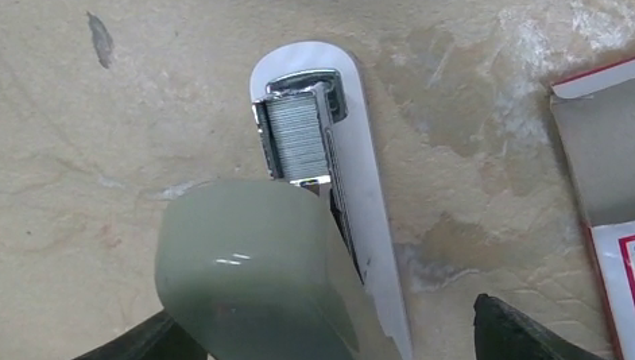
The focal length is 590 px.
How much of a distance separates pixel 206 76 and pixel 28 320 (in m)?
0.111

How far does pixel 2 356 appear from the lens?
0.691ft

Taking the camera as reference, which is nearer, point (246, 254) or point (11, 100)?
point (246, 254)

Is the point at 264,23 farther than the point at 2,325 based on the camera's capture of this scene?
No

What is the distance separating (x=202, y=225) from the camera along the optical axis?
0.088 metres

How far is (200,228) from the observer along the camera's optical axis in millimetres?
88

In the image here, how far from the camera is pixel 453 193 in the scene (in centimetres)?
16.4

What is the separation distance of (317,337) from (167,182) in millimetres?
95

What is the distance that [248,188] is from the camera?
0.295 feet

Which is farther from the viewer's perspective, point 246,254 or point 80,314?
point 80,314

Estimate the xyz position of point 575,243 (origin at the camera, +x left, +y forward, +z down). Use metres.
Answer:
(-0.073, 0.161, 0.018)

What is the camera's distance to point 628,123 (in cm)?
14.5

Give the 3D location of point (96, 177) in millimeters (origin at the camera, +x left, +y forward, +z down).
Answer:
(68, 183, 0)

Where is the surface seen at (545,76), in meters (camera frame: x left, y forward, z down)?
(-0.059, 0.151, -0.027)

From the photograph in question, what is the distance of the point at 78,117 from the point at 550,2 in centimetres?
13.5

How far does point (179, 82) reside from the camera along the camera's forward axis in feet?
0.557

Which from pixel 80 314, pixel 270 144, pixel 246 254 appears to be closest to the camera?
pixel 246 254

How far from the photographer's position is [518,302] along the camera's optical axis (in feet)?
0.555

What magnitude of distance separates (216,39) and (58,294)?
10.3 centimetres

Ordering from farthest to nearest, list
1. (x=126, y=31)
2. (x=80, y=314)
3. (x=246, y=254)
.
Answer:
(x=80, y=314)
(x=126, y=31)
(x=246, y=254)

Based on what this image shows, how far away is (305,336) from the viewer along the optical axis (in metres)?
0.100

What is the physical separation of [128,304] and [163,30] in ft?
0.292

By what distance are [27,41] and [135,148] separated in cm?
4.2
